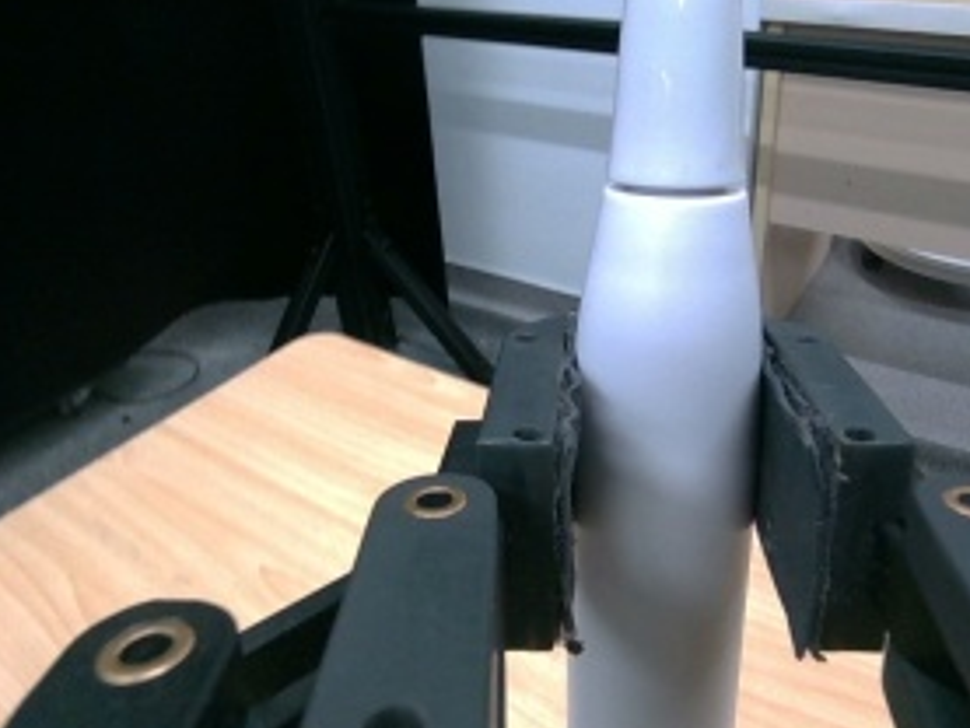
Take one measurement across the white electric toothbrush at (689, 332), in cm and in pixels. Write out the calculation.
True size ≈ 2.2 cm
Endpoints: (579, 330), (761, 334)
Size in the image = √((761 - 579)² + (334 - 330)²) = 182 px
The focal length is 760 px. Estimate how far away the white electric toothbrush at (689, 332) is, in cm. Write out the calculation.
Distance from the camera = focal length × true size / size in the image = 760 × 2.2 / 182 = 9.2 cm
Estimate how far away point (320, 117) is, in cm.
132.1
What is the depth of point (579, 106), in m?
1.45
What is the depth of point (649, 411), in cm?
8.9
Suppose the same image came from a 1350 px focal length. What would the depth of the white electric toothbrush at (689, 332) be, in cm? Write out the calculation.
Distance from the camera = focal length × true size / size in the image = 1350 × 2.2 / 182 = 16.3 cm
